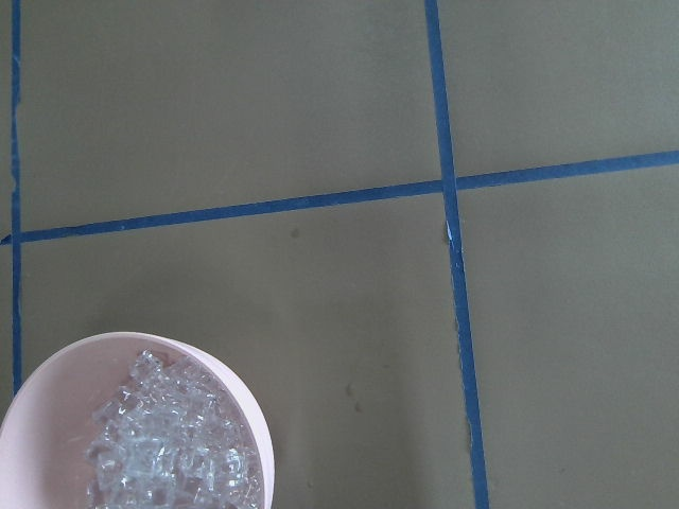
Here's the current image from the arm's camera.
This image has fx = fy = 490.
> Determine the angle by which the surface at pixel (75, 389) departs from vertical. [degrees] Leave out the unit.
16
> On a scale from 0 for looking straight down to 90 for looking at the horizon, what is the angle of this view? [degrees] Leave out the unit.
12
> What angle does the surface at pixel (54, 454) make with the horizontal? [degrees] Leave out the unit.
76
